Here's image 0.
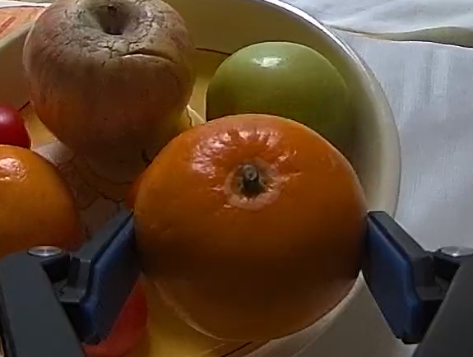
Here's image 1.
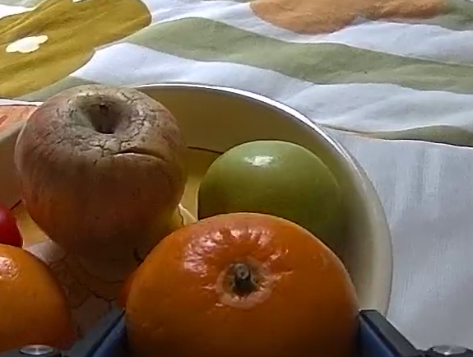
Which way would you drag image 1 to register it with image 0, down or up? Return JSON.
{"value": "up"}
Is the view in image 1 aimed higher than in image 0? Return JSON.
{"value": "yes"}
